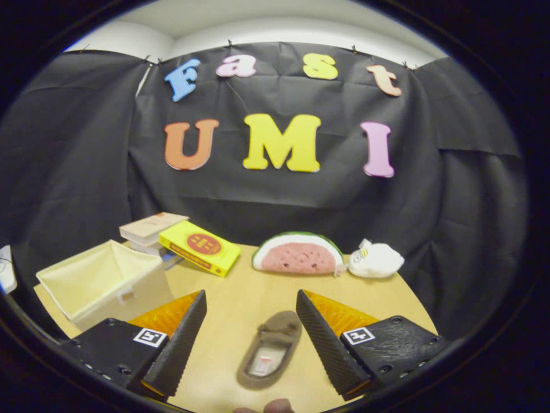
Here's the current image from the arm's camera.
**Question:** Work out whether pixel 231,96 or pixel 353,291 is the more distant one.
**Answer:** Pixel 231,96, it's more distant.

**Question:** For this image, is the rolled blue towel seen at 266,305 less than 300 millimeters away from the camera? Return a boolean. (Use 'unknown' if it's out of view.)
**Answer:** unknown

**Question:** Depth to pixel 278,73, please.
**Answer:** Estimated at 731 millimeters.

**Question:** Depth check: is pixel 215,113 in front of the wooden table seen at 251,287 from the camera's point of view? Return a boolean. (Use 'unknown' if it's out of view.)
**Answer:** False

